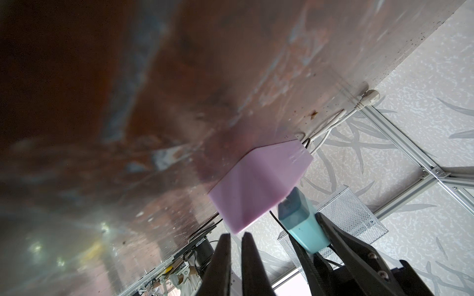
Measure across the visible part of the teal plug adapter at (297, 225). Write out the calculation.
True span ≈ 3.1 cm
Opposite edges: (288, 232), (315, 213)
Apparent span = √((315 - 288)² + (232 - 213)²) = 33 px
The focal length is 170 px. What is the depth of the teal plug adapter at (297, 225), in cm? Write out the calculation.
Distance from the camera = focal length · true span / apparent span = 170 · 3.1 / 33 = 16.0 cm
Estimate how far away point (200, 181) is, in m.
0.081
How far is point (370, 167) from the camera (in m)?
0.696
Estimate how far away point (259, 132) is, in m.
0.080
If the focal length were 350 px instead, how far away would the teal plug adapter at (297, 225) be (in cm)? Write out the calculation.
Distance from the camera = focal length · true span / apparent span = 350 · 3.1 / 33 = 32.9 cm
